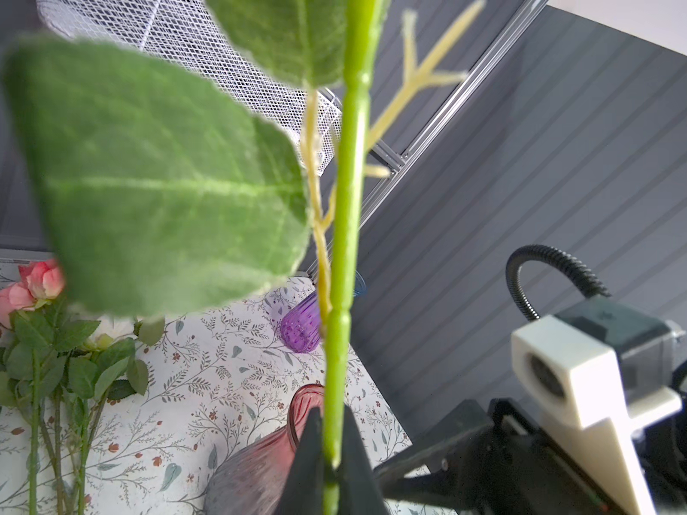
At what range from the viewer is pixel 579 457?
0.143 meters

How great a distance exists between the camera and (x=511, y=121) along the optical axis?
745 millimetres

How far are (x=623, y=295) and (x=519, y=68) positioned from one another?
1.786ft

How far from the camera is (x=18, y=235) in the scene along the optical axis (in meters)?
0.437

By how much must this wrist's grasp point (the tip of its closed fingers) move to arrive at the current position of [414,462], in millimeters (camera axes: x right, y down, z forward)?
(46, 59, 75)

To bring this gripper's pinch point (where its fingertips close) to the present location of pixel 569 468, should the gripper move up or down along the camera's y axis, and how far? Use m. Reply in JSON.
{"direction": "down", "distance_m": 0.046}

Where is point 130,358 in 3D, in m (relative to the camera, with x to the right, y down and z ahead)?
(-0.303, 0.135, 0.393)

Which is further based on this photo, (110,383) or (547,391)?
(110,383)

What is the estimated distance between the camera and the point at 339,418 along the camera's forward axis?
0.072m

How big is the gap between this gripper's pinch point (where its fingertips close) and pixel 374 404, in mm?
737

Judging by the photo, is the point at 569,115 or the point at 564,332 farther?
the point at 569,115

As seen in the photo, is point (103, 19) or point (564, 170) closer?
point (103, 19)

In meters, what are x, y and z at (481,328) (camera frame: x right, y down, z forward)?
(0.345, 0.168, 0.748)

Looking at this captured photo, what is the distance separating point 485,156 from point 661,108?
309 mm

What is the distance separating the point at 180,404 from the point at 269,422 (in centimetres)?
16.1

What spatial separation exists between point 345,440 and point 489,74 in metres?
0.941

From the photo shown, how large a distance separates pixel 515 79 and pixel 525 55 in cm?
5.4

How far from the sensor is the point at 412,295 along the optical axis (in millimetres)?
851

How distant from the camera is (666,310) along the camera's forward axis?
578 millimetres

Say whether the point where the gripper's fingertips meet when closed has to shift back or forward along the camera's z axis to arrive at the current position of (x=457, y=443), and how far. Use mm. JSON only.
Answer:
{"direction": "forward", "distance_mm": 80}

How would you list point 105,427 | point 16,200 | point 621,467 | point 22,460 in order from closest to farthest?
1. point 621,467
2. point 22,460
3. point 105,427
4. point 16,200

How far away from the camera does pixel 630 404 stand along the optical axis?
4.58 inches

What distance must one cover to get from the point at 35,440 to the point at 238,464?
0.222m

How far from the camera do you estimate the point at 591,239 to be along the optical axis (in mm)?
644

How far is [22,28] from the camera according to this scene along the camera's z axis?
0.992 ft

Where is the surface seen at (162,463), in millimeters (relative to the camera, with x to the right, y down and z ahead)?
(-244, 260, 375)

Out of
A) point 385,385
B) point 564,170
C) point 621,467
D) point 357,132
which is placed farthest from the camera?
point 385,385
